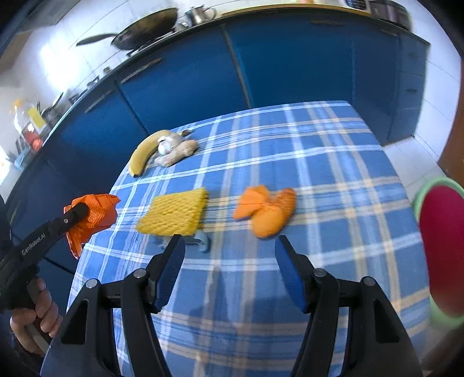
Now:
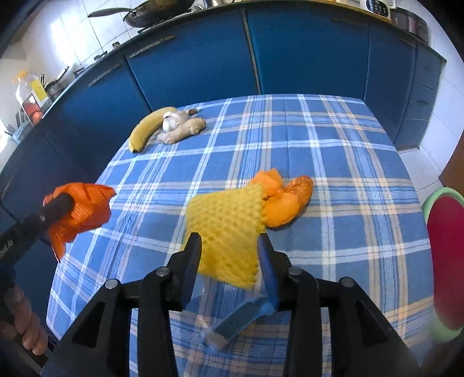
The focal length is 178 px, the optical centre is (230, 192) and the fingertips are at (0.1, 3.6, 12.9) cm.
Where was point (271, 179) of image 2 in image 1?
[258, 194]
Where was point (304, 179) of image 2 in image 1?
[287, 191]
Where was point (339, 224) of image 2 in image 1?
[324, 229]
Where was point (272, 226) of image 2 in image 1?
[261, 236]
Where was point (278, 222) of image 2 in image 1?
[265, 233]
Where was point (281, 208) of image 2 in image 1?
[268, 220]
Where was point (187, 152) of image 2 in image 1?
[183, 173]
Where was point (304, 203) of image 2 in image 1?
[289, 213]
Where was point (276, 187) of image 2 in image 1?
[263, 200]
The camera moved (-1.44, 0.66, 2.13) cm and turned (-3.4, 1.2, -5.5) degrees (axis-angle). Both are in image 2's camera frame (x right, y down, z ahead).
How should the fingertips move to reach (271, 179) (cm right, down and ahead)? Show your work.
In image 1: (258, 194)
Lens distortion: small
Without the rotation = (258, 194) rotated by (3.4, -1.2, 5.5) degrees = (254, 186)
Parallax in x = 254 - 271 = -17 px
Pixels from centre = 254 - 230 = 24 px
Depth = (focal length * move right - pixels from centre * move ahead) / parallax = (178 * (-1.44) - 24 * 2.13) / (-17) = (-256.32 - 51.12) / (-17) = -307.44 / (-17) = 18.1 cm
Right of the camera = (x - centre x) * depth / focal length = (271 - 230) * 18.1 / 178 = 4.2 cm
Down from the camera = (y - centre y) * depth / focal length = (179 - 192) * 18.1 / 178 = -1.3 cm
Offset = (right, down, depth) - fingertips = (4.2, -1.3, 18.1) - (0.1, 3.6, 12.9) = (4.1, -4.9, 5.2) cm
Would closing now pinch that exact spot? no
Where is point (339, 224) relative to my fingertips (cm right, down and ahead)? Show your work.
In image 1: (324, 229)
Lens distortion: too large to triangulate
Depth by eye: about 14.9 cm
Right of the camera: about 10.6 cm
Down from the camera: about 3.2 cm
Offset = (right, down, depth) - fingertips = (10.6, 3.2, 14.9) - (0.1, 3.6, 12.9) = (10.5, -0.4, 2.0) cm
Would closing now pinch that exact spot? no
